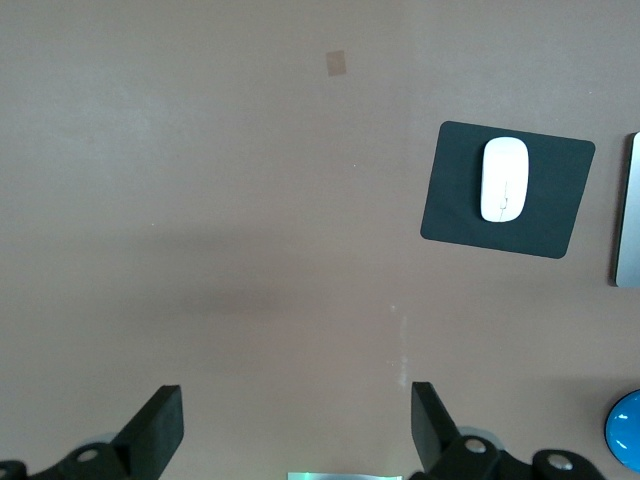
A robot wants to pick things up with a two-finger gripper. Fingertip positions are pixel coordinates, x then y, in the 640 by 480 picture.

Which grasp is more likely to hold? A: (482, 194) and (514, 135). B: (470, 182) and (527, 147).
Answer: B

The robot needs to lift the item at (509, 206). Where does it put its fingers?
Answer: [[470, 179], [528, 179]]

